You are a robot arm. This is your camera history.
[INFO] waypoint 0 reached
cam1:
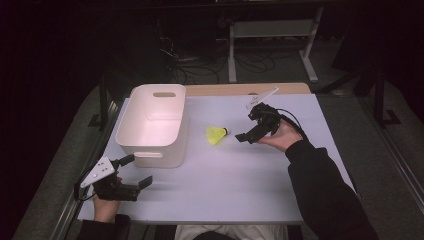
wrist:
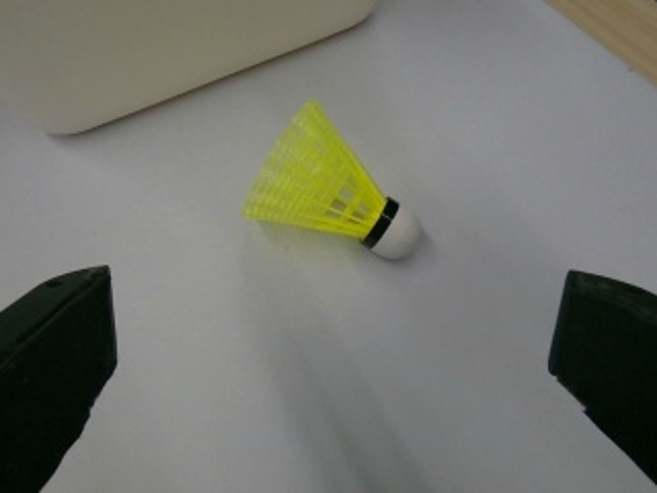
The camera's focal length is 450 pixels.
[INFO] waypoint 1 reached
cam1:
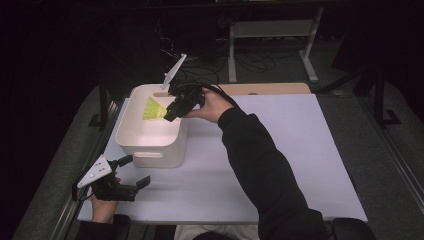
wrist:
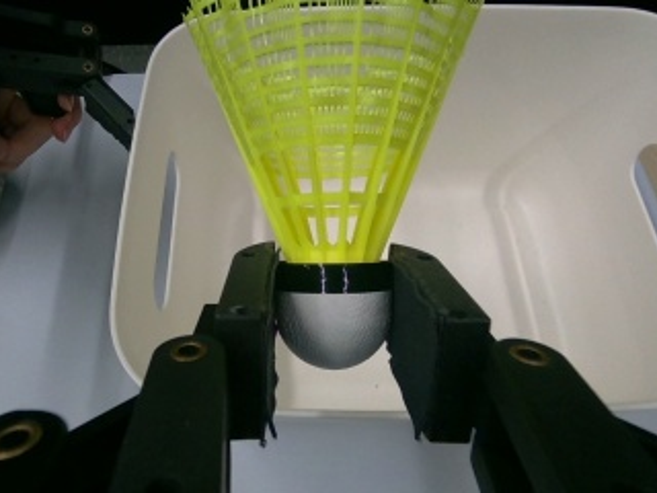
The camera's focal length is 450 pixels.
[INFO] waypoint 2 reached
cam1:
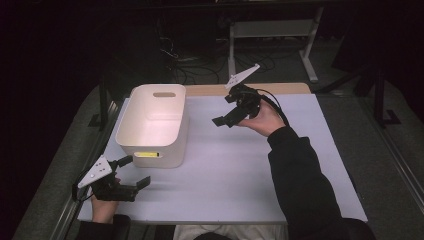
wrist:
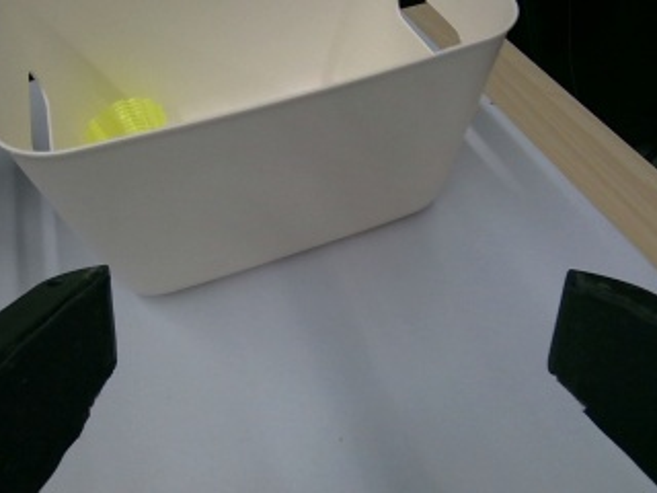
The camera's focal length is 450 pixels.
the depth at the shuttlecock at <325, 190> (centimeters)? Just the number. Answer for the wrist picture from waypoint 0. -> 20.4
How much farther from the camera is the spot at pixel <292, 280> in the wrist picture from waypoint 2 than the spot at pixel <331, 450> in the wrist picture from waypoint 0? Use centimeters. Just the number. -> 12.3
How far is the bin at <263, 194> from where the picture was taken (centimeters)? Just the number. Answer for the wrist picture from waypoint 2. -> 23.7
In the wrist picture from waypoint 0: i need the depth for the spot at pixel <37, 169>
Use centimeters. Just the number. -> 24.8
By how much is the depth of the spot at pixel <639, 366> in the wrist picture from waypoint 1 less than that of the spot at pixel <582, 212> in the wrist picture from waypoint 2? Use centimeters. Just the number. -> 9.9
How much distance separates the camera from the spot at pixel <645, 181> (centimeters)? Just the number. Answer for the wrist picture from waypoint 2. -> 39.6
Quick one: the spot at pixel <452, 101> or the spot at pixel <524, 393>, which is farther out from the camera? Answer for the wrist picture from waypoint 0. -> spot at pixel <452, 101>
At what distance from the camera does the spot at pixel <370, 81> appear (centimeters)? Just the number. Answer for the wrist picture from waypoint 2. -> 20.0
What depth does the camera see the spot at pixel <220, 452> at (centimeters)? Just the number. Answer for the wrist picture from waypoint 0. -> 18.3
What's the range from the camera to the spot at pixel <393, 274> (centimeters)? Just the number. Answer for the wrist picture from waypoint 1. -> 9.8
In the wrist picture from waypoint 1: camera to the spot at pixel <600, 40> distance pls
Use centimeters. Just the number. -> 24.6
